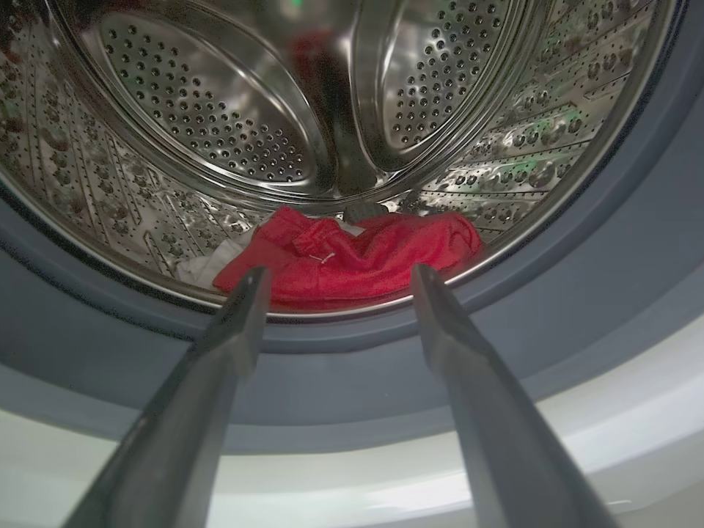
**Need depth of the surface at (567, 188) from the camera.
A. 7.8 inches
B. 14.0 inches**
A

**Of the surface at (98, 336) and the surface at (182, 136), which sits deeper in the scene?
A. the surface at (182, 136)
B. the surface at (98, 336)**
A

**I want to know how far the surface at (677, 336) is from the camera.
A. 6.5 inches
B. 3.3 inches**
A

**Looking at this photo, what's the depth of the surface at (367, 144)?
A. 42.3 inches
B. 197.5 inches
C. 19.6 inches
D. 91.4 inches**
C

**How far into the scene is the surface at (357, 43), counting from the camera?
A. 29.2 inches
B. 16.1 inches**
B

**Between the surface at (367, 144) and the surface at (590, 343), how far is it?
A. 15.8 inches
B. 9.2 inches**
A

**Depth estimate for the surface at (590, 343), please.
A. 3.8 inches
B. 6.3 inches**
B

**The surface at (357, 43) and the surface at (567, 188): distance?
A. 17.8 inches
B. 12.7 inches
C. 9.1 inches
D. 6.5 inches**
B

